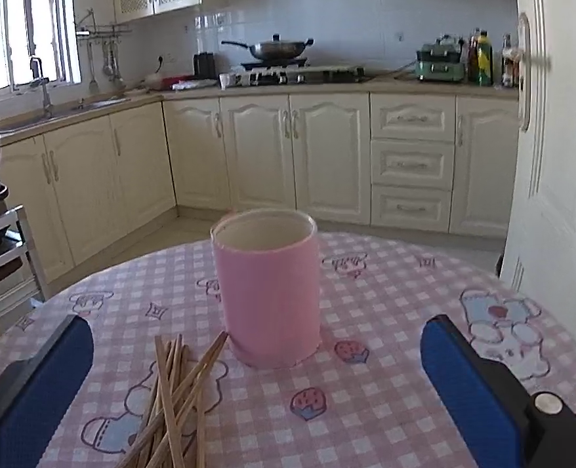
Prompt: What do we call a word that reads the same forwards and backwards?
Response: A word that reads the same in both directions is called a palindrome.

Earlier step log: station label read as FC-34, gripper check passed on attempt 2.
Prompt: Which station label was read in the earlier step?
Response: FC-34

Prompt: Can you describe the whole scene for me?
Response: A table with a pink and white checked cloth fills the foreground, holding a pink container and several thin wooden sticks. Behind it is a kitchen with cream cabinets, a sink by a window and a pan on the stove. Two blue gripper fingers reach in from the left and right edges.

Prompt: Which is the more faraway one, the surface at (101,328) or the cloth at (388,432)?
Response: The surface at (101,328).

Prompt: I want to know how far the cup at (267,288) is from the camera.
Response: 283 millimetres.

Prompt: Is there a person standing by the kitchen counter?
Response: No, nobody is there.

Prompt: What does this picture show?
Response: It shows a pink cylindrical container and a bunch of thin wooden sticks on a checked tablecloth in a kitchen, with blue gripper fingers at the edges.

